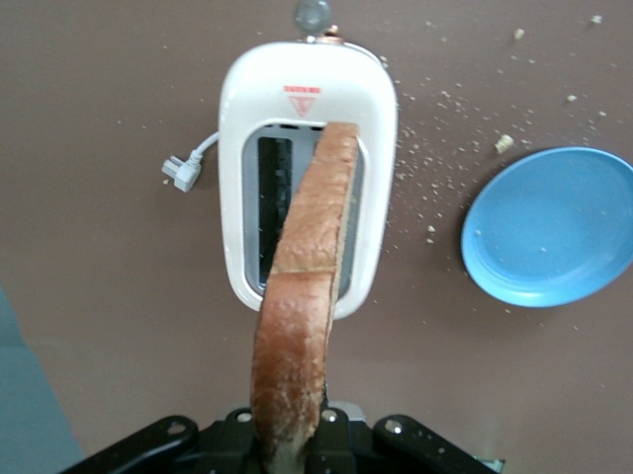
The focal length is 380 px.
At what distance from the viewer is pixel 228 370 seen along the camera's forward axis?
1.947ft

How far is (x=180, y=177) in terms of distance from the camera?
1.379ft

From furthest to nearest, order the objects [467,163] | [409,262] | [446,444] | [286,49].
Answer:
[409,262], [467,163], [286,49], [446,444]

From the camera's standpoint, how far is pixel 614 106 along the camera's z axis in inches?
15.12

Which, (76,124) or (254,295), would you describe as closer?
(254,295)

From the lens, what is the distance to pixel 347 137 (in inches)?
6.11

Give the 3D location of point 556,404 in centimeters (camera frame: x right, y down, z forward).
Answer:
(35.6, 24.6, 57.2)

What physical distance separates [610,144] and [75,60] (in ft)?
1.883

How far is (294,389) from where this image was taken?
0.297 ft

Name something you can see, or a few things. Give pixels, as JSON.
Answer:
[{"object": "toaster", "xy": [308, 168]}]

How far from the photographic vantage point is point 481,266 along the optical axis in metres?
0.466

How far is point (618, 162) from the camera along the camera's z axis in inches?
15.13

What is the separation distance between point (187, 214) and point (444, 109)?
322 mm

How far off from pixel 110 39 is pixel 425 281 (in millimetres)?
451

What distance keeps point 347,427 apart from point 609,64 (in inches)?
17.18

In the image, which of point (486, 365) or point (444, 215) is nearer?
point (444, 215)

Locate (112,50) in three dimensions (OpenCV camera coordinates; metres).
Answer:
(-0.217, -0.199, 0.397)

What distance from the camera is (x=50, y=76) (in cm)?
41.3
